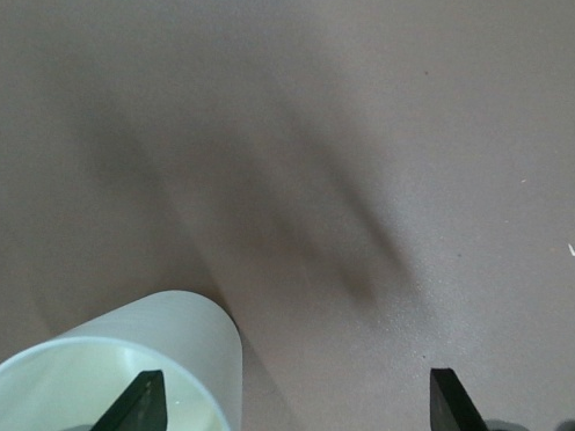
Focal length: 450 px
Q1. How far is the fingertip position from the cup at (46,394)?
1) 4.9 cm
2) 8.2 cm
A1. 2

